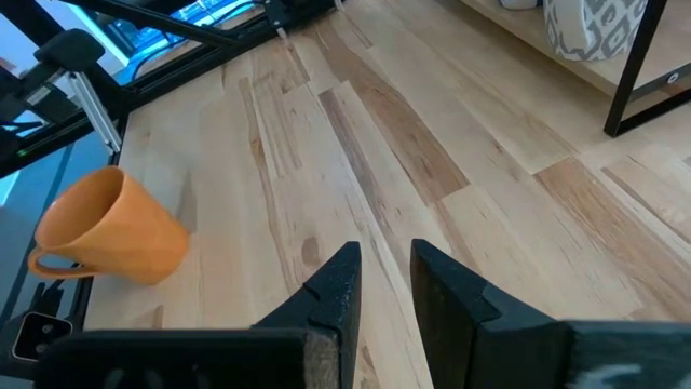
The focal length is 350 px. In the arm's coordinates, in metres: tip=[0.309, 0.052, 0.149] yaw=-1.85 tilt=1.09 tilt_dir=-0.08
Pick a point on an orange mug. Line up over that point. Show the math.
Orange mug: pixel (109, 228)
Where the gripper would land: (454, 373)
Error right in the picture ≈ -0.249 m
Error up in the picture ≈ 0.106 m
Picture right, in the arm's axes = (cos(yaw), sin(yaw)) = (cos(-1.85), sin(-1.85)) = (-0.276, -0.961)
Picture up, in the arm's axes = (-sin(yaw), cos(yaw)) = (0.961, -0.276)
Move = error right × picture right + error up × picture up = -0.249 × (-0.276, -0.961) + 0.106 × (0.961, -0.276) = (0.171, 0.210) m
Goal = tip + move = (0.309, 0.052) + (0.171, 0.210) = (0.480, 0.262) m
Distance to move = √(0.171² + 0.210²) = 0.271 m
Lined up already (within 0.02 m)? 0.271 ≥ 0.02, so no
